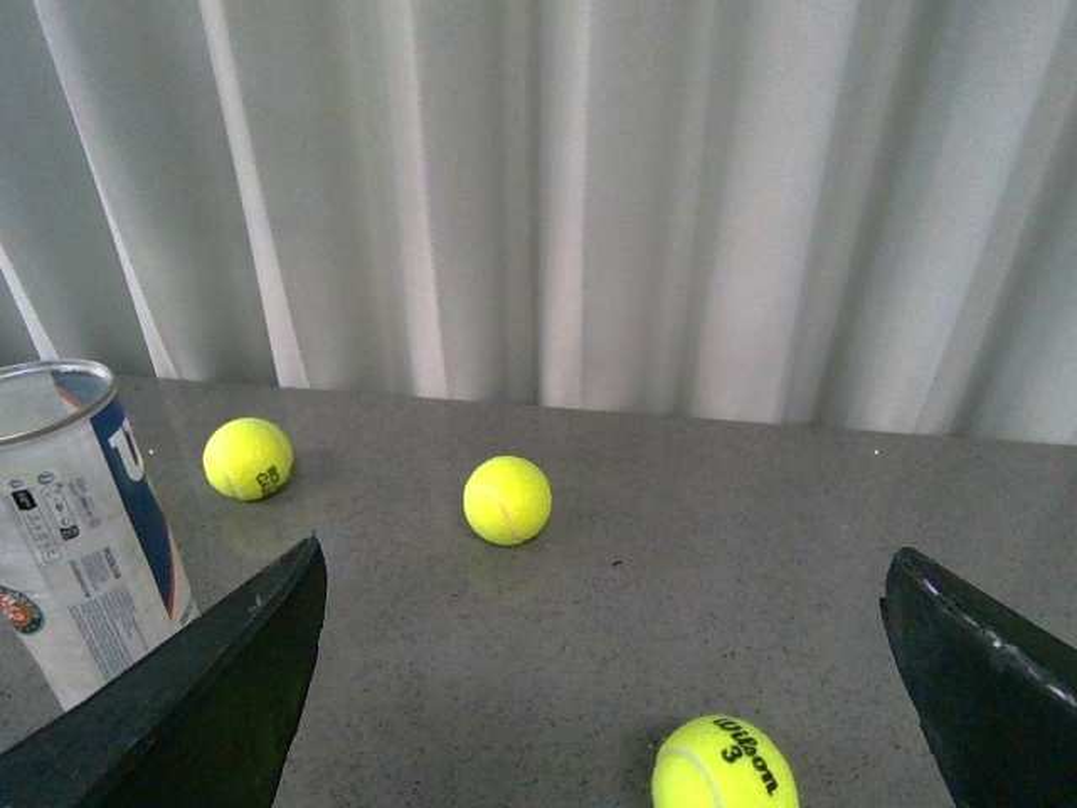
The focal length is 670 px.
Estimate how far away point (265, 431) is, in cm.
57.4
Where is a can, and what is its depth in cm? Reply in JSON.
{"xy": [95, 590], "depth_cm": 31.0}
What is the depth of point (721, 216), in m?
0.61
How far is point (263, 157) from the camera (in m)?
0.60
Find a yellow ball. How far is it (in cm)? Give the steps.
Position in the image: (716, 765)
Endpoints: (657, 761), (786, 761)
Apparent span = 786 − 657 = 129 px
Physical span ≈ 6.2 cm
Depth = focal length × physical span ÷ apparent span = 670 × 6.2 ÷ 129 = 32.2 cm
